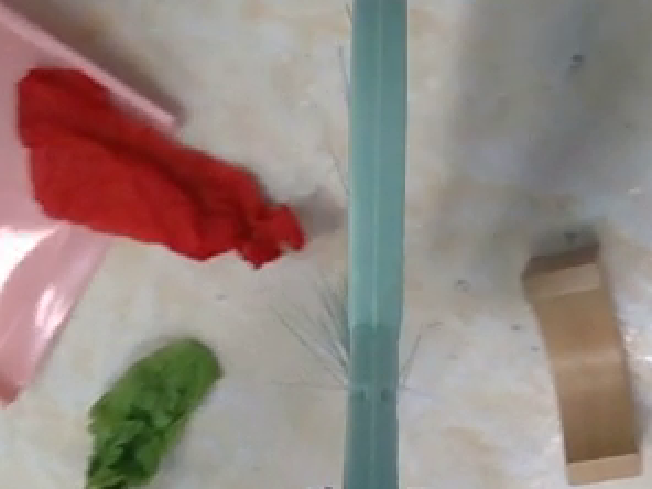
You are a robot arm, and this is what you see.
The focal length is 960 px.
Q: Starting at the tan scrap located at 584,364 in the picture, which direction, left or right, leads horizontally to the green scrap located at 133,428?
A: left
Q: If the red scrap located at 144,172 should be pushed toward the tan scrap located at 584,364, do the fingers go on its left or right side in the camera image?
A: left
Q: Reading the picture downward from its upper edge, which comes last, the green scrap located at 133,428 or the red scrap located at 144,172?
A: the green scrap
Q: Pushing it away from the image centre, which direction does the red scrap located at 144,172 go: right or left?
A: left
